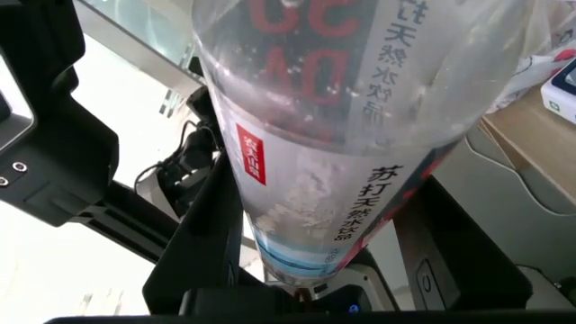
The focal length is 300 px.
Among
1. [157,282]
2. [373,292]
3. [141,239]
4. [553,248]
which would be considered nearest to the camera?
[157,282]

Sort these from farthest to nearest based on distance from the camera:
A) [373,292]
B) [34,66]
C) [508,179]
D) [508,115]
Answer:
[508,179], [508,115], [373,292], [34,66]

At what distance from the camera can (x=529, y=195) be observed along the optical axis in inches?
41.89

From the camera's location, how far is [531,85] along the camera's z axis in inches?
19.80

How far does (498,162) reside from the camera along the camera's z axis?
1.22 metres

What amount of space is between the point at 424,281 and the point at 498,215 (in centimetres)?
129.6

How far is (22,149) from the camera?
18.3 cm

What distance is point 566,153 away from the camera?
452 millimetres

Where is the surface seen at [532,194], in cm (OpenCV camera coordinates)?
(89.2, 12.5, 105.7)

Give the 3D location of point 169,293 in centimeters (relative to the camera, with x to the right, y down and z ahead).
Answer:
(-2.6, 2.9, 6.4)

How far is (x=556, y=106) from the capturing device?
0.45 m

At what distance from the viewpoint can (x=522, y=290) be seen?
6.5cm

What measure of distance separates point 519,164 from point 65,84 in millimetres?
1312

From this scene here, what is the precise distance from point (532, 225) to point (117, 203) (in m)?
1.27

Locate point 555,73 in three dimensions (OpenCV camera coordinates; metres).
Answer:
(0.438, -0.142, 0.475)

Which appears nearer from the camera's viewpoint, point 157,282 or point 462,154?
point 157,282

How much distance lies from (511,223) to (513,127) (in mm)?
734

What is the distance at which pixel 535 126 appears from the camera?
19.81 inches

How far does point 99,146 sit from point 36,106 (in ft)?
0.14

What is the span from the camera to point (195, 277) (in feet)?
0.22

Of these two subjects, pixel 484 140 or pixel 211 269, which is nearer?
pixel 211 269

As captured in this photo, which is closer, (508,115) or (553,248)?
(508,115)

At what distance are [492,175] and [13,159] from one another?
4.743ft
